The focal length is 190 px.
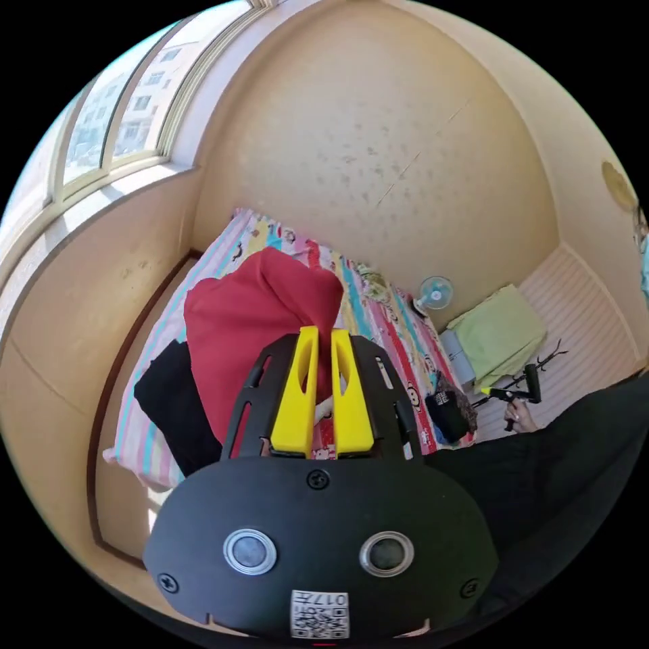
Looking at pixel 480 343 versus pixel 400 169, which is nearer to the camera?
pixel 400 169

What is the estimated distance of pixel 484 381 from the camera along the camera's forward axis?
204.1cm

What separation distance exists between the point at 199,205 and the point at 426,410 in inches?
97.10

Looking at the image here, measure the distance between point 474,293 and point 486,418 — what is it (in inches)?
72.66

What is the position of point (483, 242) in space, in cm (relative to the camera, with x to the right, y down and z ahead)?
(176.6, -100.9, 158.5)

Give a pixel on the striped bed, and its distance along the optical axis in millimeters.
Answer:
(399, 337), 1447 millimeters

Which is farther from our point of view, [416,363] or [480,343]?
[480,343]

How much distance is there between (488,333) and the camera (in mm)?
2050

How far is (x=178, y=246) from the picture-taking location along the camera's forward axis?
1310 mm

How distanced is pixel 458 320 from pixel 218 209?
10.708 ft

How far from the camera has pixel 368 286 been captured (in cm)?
162.7

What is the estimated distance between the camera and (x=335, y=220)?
1.496 meters

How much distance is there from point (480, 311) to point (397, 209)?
1.956m

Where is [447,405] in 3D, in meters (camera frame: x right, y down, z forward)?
(0.788, 0.491, 1.053)

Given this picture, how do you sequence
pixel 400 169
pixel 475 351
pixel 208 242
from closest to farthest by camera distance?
1. pixel 400 169
2. pixel 208 242
3. pixel 475 351

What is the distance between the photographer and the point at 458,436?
1.000 meters

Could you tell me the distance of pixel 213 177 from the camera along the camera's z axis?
1.103m

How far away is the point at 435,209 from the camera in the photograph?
1.375 metres
